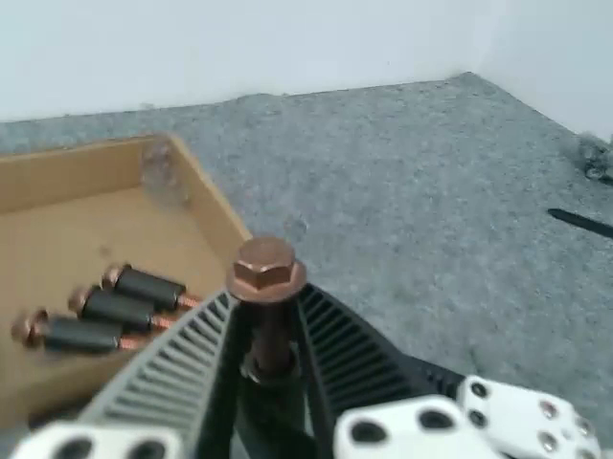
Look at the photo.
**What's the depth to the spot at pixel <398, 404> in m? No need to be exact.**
The depth is 0.07 m.

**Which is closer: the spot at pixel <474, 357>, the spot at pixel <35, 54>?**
The spot at pixel <474, 357> is closest.

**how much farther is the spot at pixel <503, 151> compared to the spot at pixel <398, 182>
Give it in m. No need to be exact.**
The gap is 0.08 m.

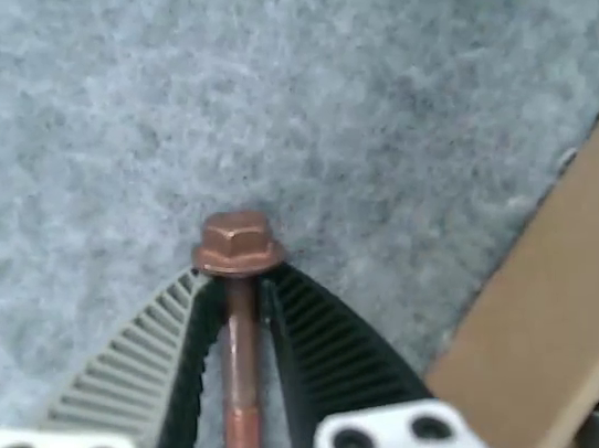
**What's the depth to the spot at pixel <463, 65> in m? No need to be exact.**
The depth is 0.11 m.

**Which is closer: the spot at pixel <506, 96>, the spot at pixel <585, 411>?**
The spot at pixel <585, 411> is closest.

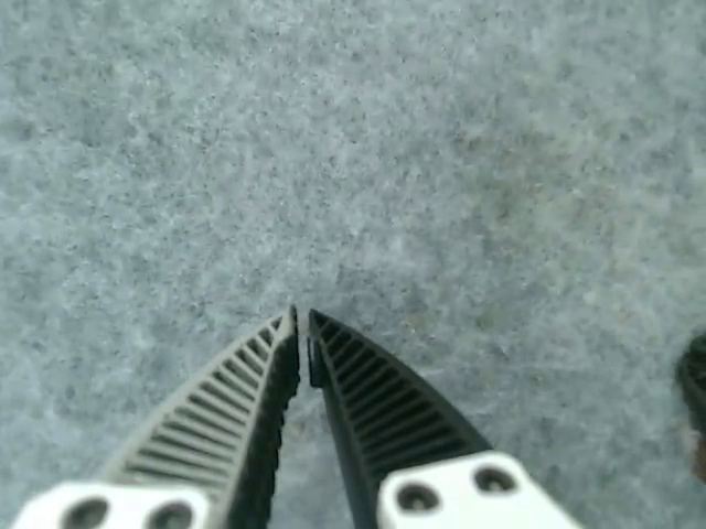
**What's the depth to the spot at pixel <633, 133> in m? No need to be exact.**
The depth is 0.16 m.

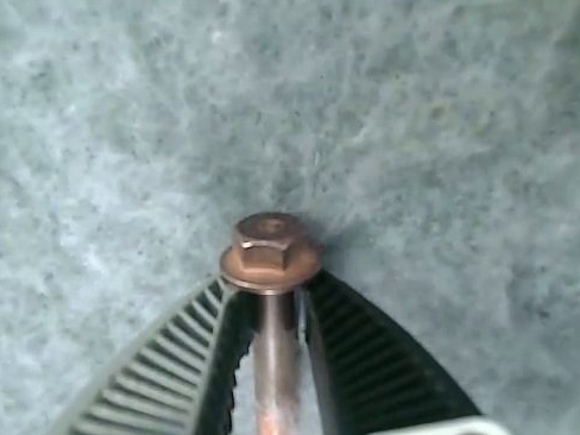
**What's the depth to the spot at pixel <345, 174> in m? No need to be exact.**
The depth is 0.12 m.

